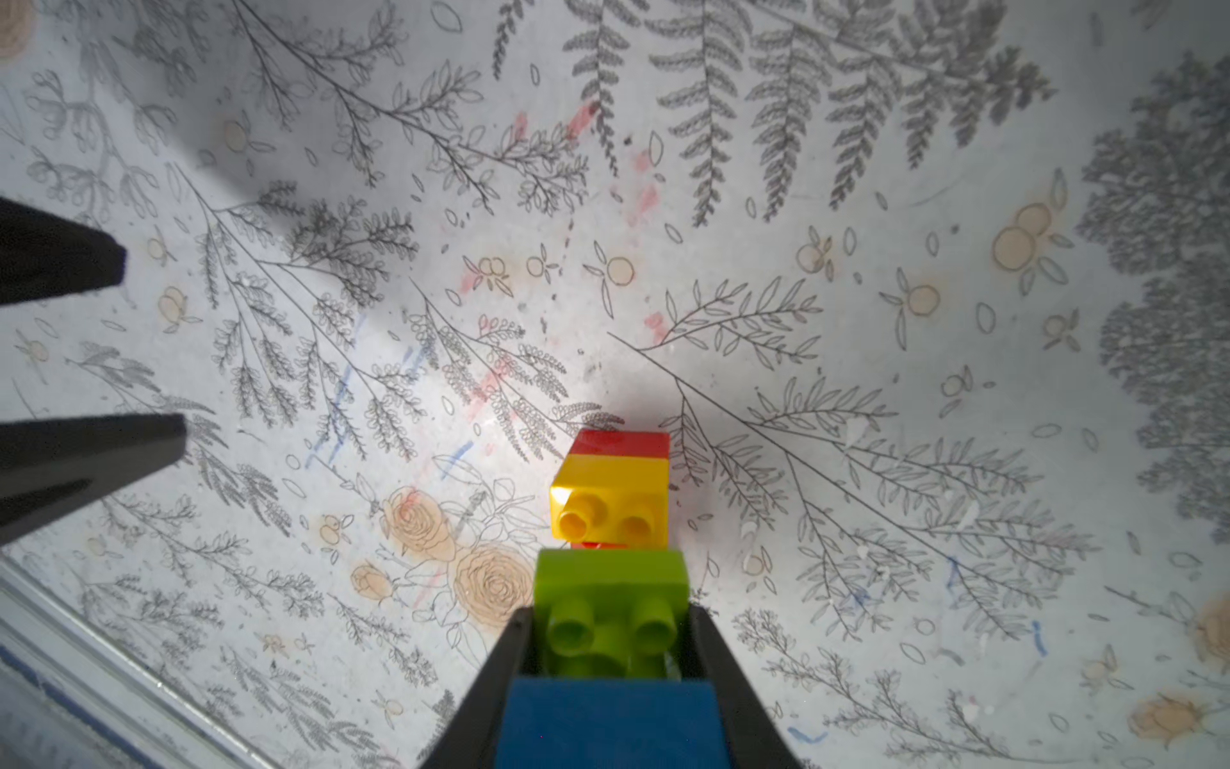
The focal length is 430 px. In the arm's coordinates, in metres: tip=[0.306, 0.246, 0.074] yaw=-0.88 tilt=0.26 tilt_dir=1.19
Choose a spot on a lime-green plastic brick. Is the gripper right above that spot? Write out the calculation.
Lime-green plastic brick: pixel (608, 587)
Where the gripper would land: (611, 629)
Offset right in the picture ≈ 0.000 m
Offset up in the picture ≈ 0.014 m
Picture right, in the arm's axes = (cos(yaw), sin(yaw)) = (cos(-0.88), sin(-0.88)) = (0.637, -0.771)
Picture up, in the arm's axes = (-sin(yaw), cos(yaw)) = (0.771, 0.637)
Move = offset right × picture right + offset up × picture up = 0.000 × (0.637, -0.771) + 0.014 × (0.771, 0.637) = (0.011, 0.009) m
Target = tip + move = (0.306, 0.246) + (0.011, 0.009) = (0.317, 0.255) m
Distance to move = √(0.011² + 0.009²) = 0.014 m
Lined up (within 0.02 m)? 0.014 < 0.02, so yes
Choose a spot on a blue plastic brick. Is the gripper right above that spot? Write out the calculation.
Blue plastic brick: pixel (608, 722)
Where the gripper would land: (611, 629)
Offset right in the picture ≈ 0.003 m
Offset up in the picture ≈ 0.010 m (measured in the arm's xy plane; from this camera angle, the point appears below the landing spot)
Picture right, in the arm's axes = (cos(yaw), sin(yaw)) = (cos(-0.88), sin(-0.88)) = (0.637, -0.771)
Picture up, in the arm's axes = (-sin(yaw), cos(yaw)) = (0.771, 0.637)
Move = offset right × picture right + offset up × picture up = 0.003 × (0.637, -0.771) + 0.010 × (0.771, 0.637) = (0.010, 0.004) m
Target = tip + move = (0.306, 0.246) + (0.010, 0.004) = (0.316, 0.250) m
Distance to move = √(0.010² + 0.004²) = 0.011 m
Lined up (within 0.02 m)? 0.011 < 0.02, so yes
